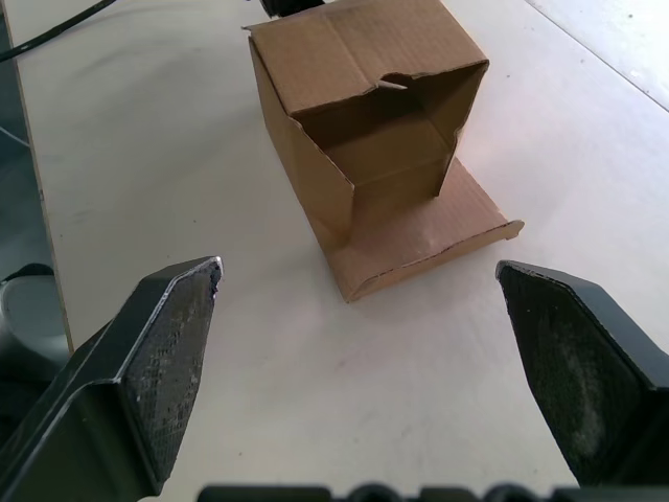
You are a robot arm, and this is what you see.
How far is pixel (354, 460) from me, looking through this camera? 164 mm
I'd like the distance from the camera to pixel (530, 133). 248 mm
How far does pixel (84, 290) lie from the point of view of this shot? 207 mm
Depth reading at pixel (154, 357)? 65 mm
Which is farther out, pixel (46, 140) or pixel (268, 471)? Pixel (46, 140)
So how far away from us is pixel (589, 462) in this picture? 68 mm
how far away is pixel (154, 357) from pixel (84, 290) 172 mm
